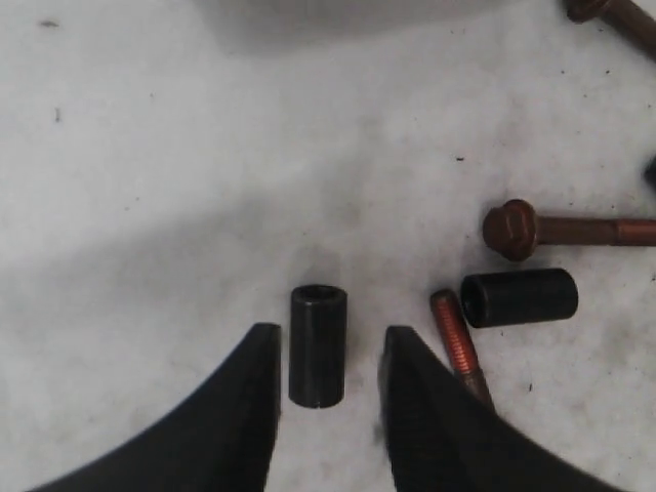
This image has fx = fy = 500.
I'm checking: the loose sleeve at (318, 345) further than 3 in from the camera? yes
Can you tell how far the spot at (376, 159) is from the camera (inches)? 6.3 in
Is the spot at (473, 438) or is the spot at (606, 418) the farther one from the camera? the spot at (606, 418)
